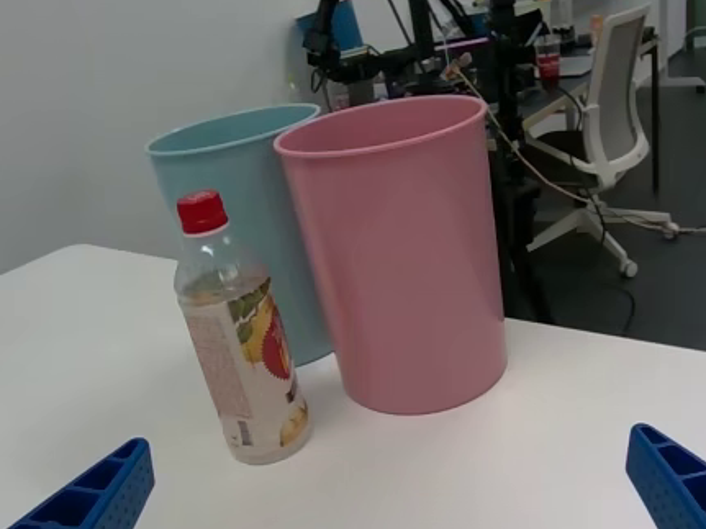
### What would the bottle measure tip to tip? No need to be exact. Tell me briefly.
I'd say 8 in.

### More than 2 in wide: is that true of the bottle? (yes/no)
Yes

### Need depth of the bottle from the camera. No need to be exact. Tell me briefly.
I'd estimate 18 in.

